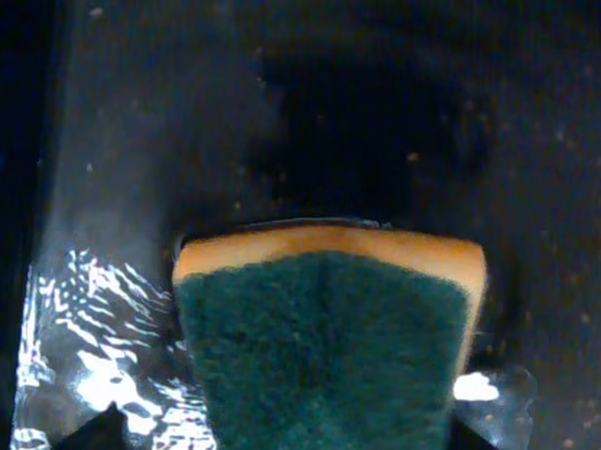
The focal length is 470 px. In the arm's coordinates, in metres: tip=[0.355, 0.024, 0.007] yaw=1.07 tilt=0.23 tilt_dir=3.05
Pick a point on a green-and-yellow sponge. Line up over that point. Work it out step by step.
Green-and-yellow sponge: at (330, 346)
Going straight down, the gripper lands at: (270, 425)
Error right in the image ≈ 0.011 m
Error up in the image ≈ 0.024 m
Image right, in the arm's axes = (cos(yaw), sin(yaw)) = (cos(1.07), sin(1.07)) = (0.480, 0.877)
Image up, in the arm's axes = (-sin(yaw), cos(yaw)) = (-0.877, 0.480)
Move = error right × image right + error up × image up = 0.011 × (0.480, 0.877) + 0.024 × (-0.877, 0.480) = (-0.016, 0.021) m
Target = tip + move = (0.355, 0.024) + (-0.016, 0.021) = (0.339, 0.045) m
Distance to move = √((-0.016)² + 0.021²) = 0.026 m
Lined up before the move (within 0.02 m)? 0.026 ≥ 0.02, so no
